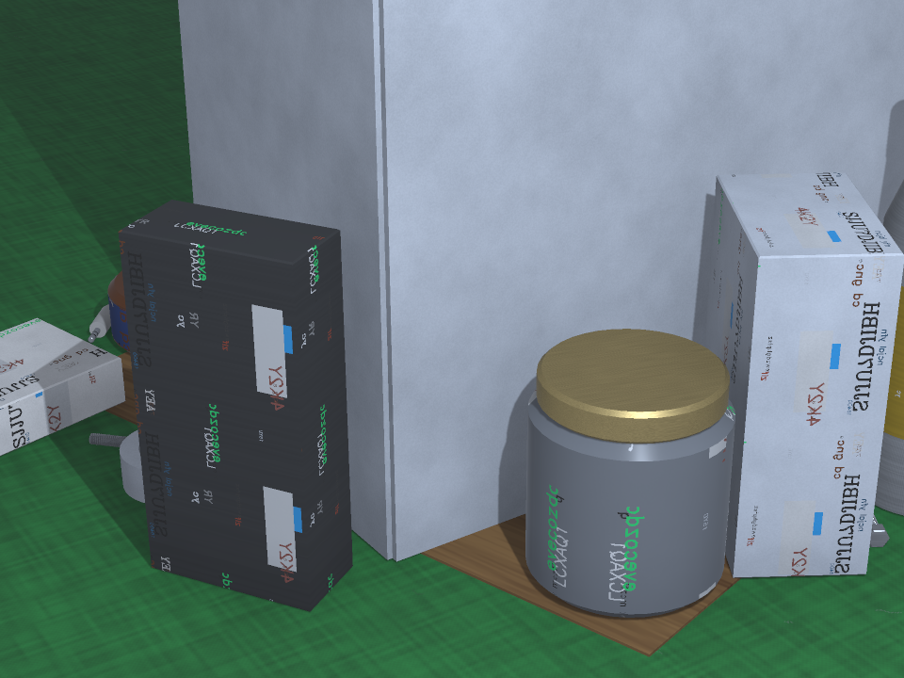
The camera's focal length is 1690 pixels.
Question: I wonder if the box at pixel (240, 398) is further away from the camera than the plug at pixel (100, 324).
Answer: No.

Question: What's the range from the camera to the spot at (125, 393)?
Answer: Approx. 919 millimeters.

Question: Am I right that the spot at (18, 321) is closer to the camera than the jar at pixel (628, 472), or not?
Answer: No.

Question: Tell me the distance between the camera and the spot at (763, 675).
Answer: Approx. 694 millimeters.

